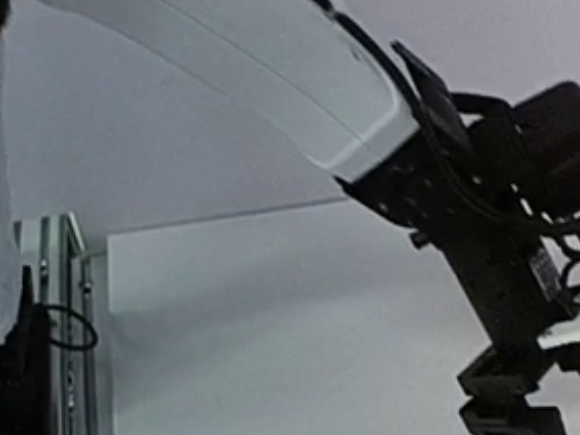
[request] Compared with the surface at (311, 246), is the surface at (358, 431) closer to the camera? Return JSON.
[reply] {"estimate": true}
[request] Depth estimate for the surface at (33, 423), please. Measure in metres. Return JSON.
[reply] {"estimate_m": 0.504}
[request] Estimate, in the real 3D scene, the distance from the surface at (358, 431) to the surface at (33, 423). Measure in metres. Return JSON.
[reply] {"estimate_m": 0.253}
